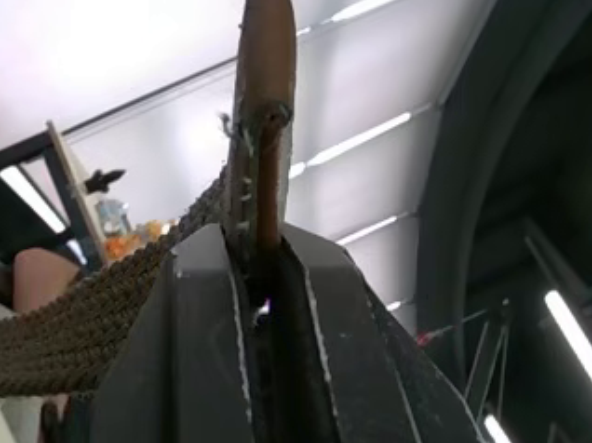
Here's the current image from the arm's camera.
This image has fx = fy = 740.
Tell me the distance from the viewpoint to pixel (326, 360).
~0.068 m.
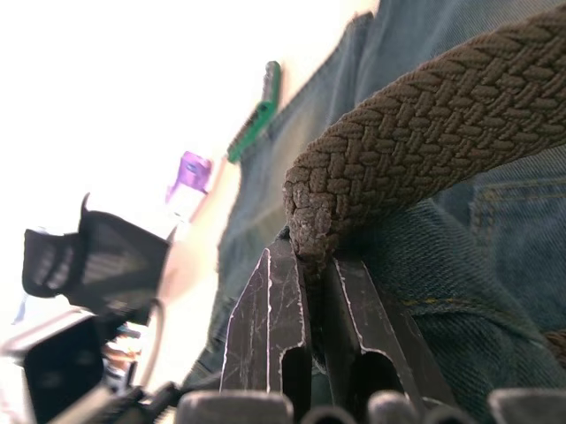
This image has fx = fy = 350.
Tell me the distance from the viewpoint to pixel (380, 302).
~0.068 m.
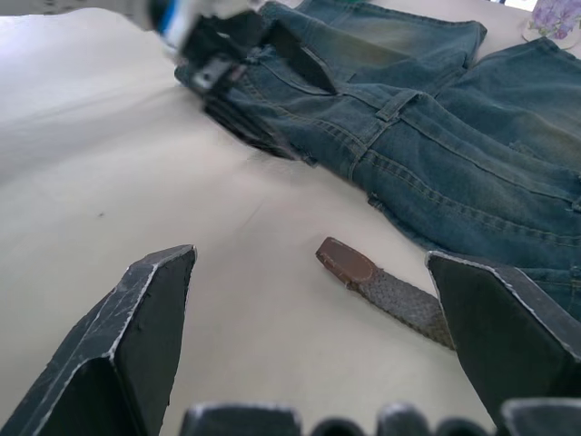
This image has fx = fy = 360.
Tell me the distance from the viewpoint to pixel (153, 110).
~0.327 m.
